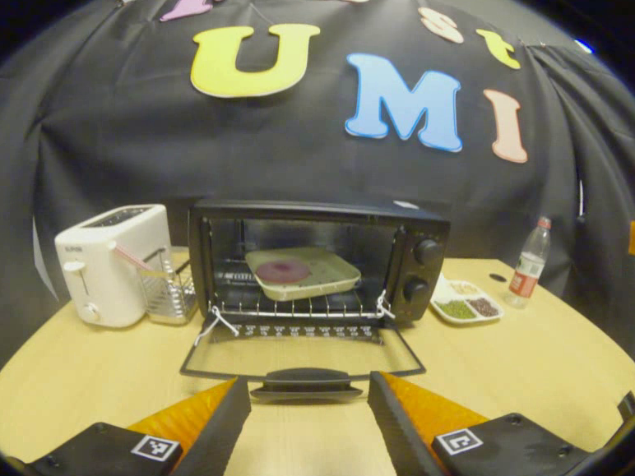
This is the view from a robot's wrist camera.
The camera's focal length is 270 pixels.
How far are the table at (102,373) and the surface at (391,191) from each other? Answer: 74.9 centimetres
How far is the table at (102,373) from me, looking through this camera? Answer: 21.1 centimetres
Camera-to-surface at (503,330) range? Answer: 37.4 centimetres
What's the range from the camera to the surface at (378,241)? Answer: 40.0 centimetres
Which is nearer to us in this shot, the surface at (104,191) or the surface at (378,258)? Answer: the surface at (378,258)
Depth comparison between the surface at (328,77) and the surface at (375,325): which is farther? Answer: the surface at (328,77)
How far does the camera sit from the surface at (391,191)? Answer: 67.7 centimetres
